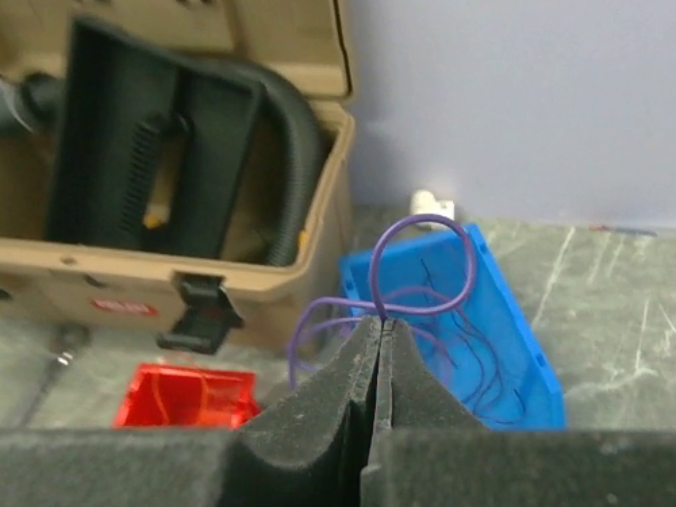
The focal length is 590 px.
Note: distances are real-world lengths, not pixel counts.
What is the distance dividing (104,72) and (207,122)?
114 millimetres

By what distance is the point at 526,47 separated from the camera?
0.576m

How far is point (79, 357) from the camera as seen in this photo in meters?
0.710

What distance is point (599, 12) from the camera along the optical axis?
1.725 feet

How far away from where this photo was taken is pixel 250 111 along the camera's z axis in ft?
1.895

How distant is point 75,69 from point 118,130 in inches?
2.79

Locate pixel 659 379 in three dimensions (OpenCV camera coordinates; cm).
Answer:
(34.1, 13.4, 58.7)

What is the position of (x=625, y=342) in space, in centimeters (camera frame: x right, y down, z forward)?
(31.9, 9.9, 61.8)

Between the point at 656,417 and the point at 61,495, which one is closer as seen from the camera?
the point at 61,495

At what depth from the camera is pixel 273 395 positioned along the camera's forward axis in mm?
642

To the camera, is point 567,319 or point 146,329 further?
point 146,329

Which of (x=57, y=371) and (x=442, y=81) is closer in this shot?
(x=442, y=81)

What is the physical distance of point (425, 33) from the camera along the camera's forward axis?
23.52 inches

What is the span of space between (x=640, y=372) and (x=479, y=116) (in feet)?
1.092

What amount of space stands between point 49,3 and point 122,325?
1.207ft

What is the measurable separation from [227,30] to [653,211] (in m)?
0.542

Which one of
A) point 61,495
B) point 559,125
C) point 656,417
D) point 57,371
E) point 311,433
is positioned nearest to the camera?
point 61,495

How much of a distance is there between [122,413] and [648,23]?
610mm

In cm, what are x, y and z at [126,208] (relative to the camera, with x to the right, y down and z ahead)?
(-22.0, -4.7, 64.5)

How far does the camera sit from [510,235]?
735 millimetres

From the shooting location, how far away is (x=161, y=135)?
2.003 feet

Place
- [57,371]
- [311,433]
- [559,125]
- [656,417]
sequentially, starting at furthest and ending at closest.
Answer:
[57,371], [559,125], [656,417], [311,433]

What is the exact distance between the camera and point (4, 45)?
29.00 inches
